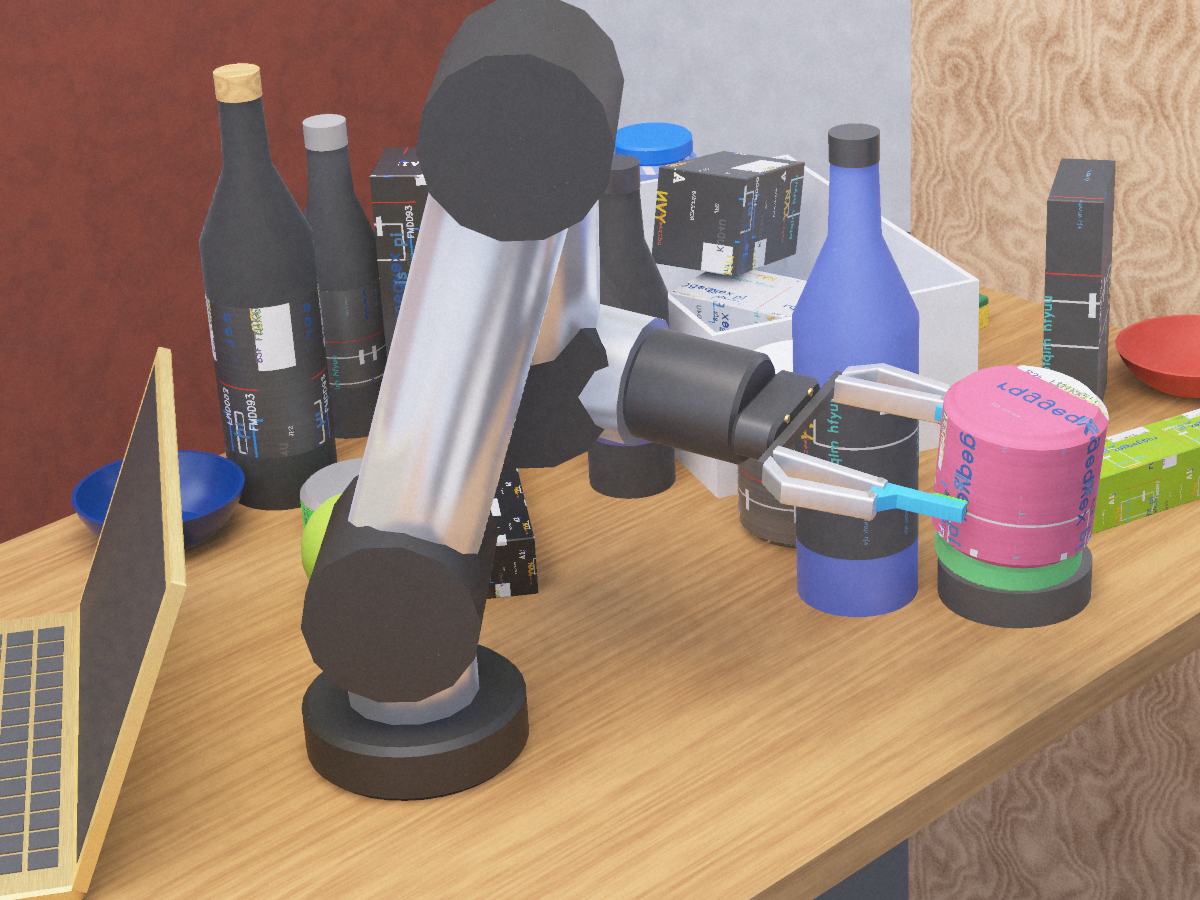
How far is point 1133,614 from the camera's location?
1.531 m

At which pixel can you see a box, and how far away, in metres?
(1079, 271), 1.709 metres

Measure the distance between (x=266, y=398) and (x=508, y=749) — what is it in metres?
0.385

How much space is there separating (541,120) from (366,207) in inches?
43.32

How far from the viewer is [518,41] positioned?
1.224 metres

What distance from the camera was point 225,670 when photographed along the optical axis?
5.005 ft

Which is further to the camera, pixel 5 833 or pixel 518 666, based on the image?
pixel 518 666

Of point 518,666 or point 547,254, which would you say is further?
point 518,666

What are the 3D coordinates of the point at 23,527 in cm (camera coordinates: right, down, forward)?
(-49.3, 6.6, 213.9)

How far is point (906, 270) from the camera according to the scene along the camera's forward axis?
1.802 meters

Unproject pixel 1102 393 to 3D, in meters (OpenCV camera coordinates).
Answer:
(0.361, -0.041, 1.798)

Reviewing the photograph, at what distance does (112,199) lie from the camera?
2106 mm

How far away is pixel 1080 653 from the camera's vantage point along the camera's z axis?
4.896 feet

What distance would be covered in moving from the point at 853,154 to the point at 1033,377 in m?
0.186

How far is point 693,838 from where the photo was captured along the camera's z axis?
1.340 metres

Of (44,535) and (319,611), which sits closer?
(319,611)

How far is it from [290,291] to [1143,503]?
57.8 centimetres

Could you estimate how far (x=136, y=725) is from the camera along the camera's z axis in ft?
4.180

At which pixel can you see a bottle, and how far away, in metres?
[264, 309], 1.653 metres
